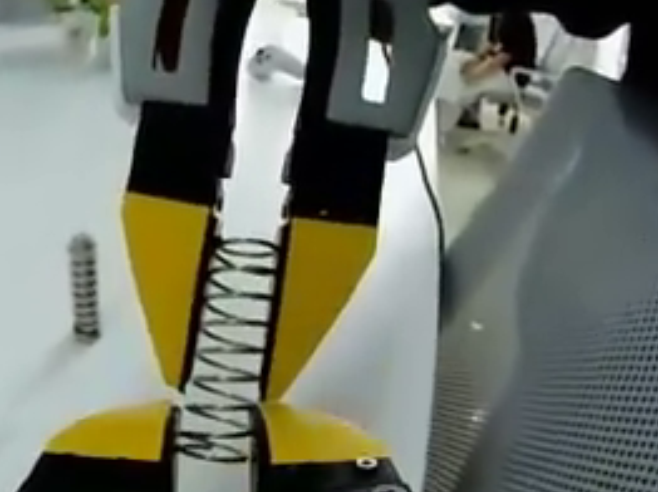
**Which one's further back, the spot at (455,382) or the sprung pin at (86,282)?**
The spot at (455,382)

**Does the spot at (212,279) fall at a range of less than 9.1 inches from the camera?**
Yes

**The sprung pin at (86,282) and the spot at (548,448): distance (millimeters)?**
Around 224 millimeters

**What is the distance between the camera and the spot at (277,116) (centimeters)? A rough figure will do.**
Around 66 centimeters

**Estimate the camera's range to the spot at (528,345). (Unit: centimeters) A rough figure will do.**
Around 26 centimeters

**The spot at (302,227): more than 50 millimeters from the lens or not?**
Yes

